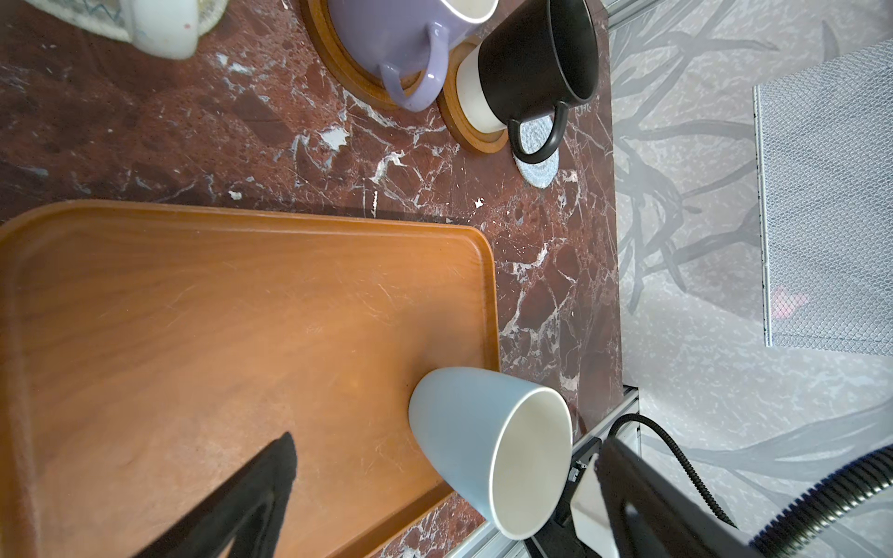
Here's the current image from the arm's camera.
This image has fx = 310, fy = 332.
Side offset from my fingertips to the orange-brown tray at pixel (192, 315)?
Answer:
left: 13.2 cm
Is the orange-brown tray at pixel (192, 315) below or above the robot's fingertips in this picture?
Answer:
above
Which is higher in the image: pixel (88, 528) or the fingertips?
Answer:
the fingertips
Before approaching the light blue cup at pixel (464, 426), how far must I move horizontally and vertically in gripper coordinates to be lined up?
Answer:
right: 1.4 cm, then down: 7.6 cm
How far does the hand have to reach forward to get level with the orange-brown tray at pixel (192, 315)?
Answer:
approximately 8.1 cm
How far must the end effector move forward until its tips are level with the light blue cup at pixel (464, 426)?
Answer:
approximately 7.4 cm
